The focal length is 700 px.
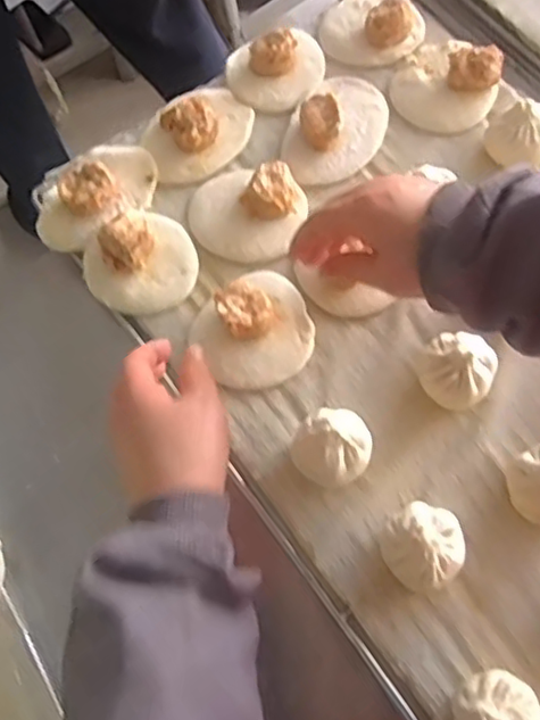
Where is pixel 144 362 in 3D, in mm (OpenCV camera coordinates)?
(-79, 2, 453)

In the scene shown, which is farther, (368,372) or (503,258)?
(368,372)

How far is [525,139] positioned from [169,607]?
450 mm

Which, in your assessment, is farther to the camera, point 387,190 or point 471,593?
point 471,593

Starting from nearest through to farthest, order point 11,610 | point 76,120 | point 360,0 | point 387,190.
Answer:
point 387,190 < point 11,610 < point 360,0 < point 76,120

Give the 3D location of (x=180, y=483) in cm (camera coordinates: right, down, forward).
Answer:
(-4.7, 6.6, 37.3)

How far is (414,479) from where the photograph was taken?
1.619 ft

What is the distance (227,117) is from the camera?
631 mm

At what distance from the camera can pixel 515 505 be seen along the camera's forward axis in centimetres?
46.8

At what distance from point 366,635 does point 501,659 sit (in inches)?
3.49

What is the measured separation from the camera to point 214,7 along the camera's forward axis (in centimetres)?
150.6

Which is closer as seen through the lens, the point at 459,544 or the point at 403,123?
the point at 459,544

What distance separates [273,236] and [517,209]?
26.3 cm

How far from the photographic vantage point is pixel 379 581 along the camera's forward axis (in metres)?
0.47

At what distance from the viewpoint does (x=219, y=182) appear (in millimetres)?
604

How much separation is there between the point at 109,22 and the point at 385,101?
2.174 ft

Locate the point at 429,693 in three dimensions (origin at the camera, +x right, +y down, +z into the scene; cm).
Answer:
(10.3, 21.5, 43.7)

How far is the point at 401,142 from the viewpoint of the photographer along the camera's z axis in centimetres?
61.1

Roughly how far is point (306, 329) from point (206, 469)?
0.639 feet

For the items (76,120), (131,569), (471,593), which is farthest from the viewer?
(76,120)

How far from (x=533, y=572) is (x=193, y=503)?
0.25m

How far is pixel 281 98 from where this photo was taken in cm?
64.0

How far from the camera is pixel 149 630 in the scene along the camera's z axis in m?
0.31
